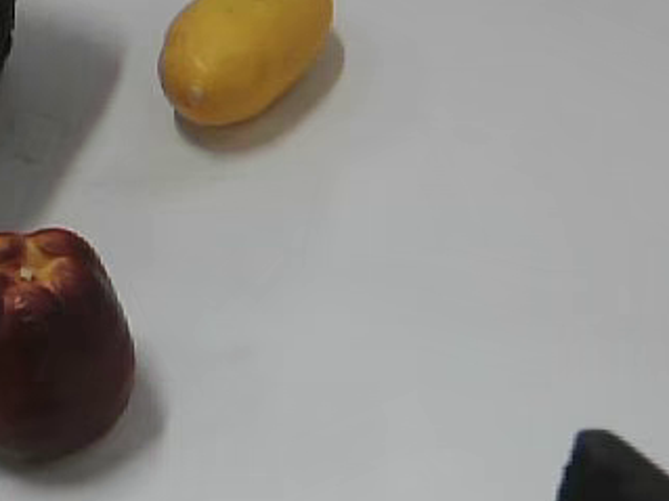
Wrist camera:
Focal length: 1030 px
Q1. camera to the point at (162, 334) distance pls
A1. Looks like 40.6 cm.

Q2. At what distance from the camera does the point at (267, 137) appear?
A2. It's 48.3 cm away.

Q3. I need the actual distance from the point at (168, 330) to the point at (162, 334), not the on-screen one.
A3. Roughly 0.3 cm.

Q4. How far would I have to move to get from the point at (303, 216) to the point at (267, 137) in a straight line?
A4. Just about 5.2 cm.

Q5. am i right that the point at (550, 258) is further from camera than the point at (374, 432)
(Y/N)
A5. Y

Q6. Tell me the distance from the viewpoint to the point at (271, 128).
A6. I'd estimate 48.6 cm.

